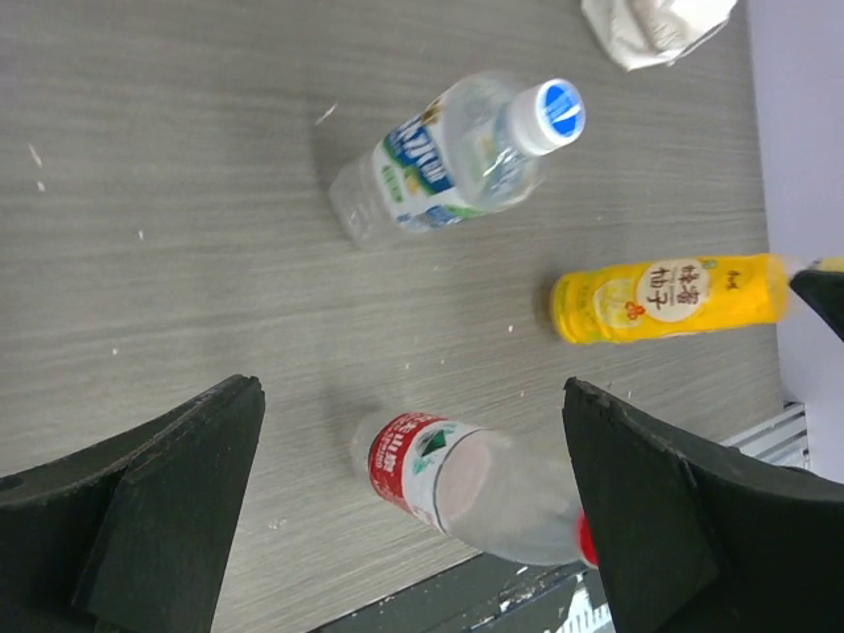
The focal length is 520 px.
Q1. What's the cap at (546, 115)'s width? Roughly is fine.
A1. 4 cm

Q2. Which of the cap at (546, 115) and the yellow bottle at (669, 297) is at the greater distance from the camera?
[A] the cap
[B] the yellow bottle
A2. B

